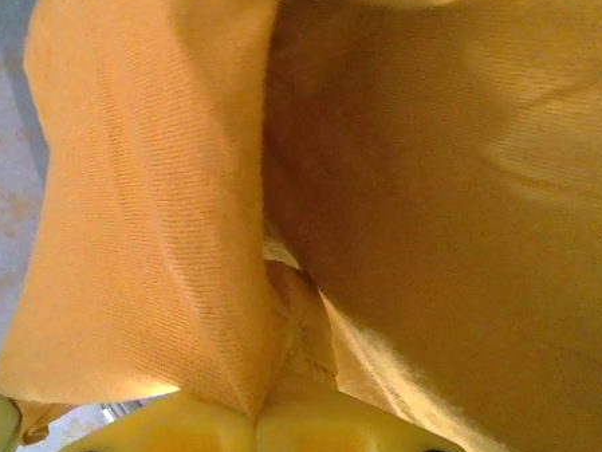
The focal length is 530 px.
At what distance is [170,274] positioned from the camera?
78 millimetres

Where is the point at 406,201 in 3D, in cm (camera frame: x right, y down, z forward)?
(1.9, -0.4, 9.7)

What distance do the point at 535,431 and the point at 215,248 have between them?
0.064 metres

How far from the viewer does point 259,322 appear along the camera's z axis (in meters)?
0.078

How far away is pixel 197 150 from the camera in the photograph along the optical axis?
73mm

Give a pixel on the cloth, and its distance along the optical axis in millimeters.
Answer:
[495, 146], 83 millimeters

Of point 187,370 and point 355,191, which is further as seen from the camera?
point 355,191

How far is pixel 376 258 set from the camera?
106 mm

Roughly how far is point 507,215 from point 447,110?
0.019 m

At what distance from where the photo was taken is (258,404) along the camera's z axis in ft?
0.249

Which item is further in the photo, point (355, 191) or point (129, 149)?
point (355, 191)

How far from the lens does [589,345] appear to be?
85 mm

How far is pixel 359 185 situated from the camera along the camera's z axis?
0.103 meters

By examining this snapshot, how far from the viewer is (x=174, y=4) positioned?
71 mm

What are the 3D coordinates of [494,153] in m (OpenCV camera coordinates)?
(0.030, -0.011, 0.083)

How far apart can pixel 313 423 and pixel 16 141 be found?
532 millimetres

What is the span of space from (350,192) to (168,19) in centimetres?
4.9
